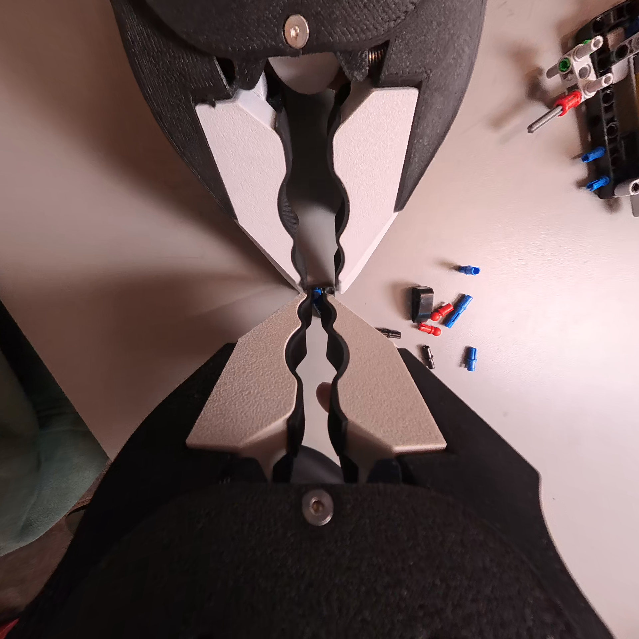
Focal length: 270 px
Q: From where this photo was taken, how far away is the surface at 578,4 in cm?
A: 13.6
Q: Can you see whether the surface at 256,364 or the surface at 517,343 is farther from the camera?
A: surface at 517,343
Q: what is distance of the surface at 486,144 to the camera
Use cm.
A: 15.2
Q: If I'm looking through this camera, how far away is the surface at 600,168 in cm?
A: 15.3
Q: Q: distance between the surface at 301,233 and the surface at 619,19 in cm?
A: 18.4
